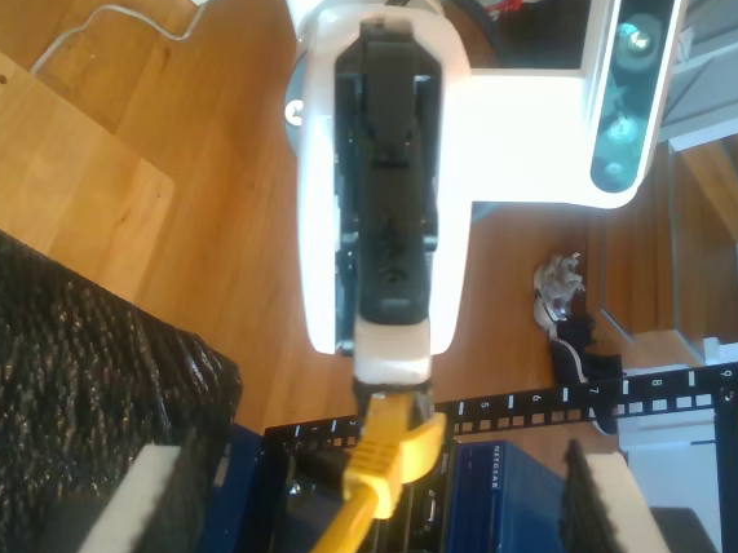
> What's the z-distance of point <679, 397> from the camera?
51 cm
> Give the 3D distance separating point <530, 225> and point <498, 328>.
56 cm
> Compute the depth of point <23, 65> in camera coordinates.
161 cm
> What is the depth value of point <530, 225>?
312 cm
> Determine whether point <641, 233> is located at a distance greater than 160 cm from the camera.
Yes
> Work out how far point <7, 346> is from point <641, 233>.
310 cm
